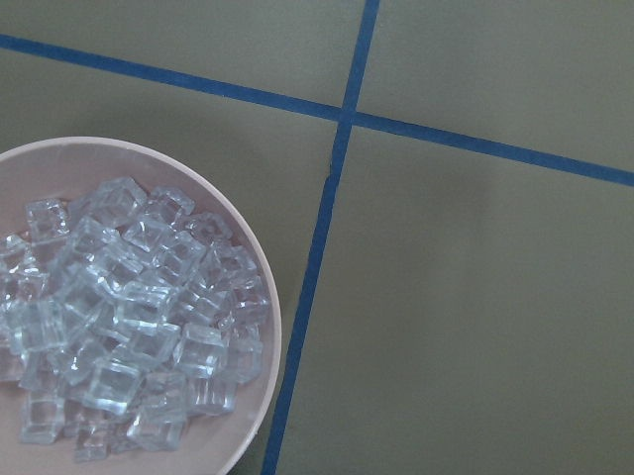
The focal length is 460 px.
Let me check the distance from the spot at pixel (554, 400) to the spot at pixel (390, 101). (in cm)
~24.6 cm
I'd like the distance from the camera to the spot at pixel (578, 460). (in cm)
~33.0 cm
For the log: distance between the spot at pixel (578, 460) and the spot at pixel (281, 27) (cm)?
~37.9 cm
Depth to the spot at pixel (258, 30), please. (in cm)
~32.9 cm
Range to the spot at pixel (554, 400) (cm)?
~33.0 cm
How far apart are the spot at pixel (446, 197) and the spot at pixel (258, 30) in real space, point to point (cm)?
~18.1 cm
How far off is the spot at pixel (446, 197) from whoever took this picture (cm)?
~33.0 cm
